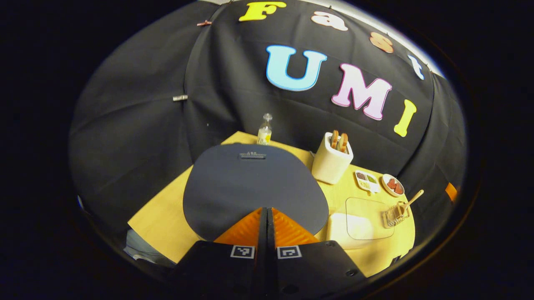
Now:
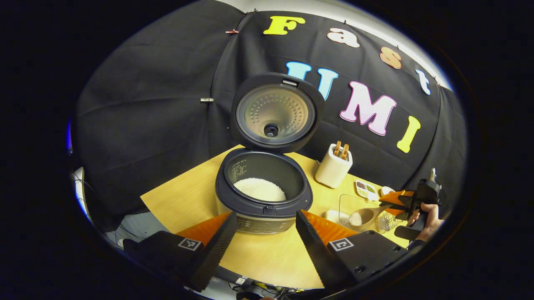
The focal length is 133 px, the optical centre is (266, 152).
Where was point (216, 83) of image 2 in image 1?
[188, 78]
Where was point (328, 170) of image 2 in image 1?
[326, 165]
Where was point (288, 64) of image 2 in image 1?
[268, 48]
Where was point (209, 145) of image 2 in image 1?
[190, 146]
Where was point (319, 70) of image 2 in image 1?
[305, 52]
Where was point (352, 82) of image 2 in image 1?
[343, 65]
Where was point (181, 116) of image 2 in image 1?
[155, 121]
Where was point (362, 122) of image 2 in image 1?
[356, 107]
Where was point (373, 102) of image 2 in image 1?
[367, 85]
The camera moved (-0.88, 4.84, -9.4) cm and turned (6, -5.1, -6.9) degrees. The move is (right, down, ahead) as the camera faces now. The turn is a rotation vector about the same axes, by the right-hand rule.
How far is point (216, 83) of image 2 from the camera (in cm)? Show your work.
Match in image 1: (188, 78)
Lens distortion: too large to triangulate
Depth ≈ 83.9 cm
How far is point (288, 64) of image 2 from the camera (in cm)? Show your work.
Match in image 1: (268, 48)
Lens distortion: too large to triangulate
Depth ≈ 69.1 cm
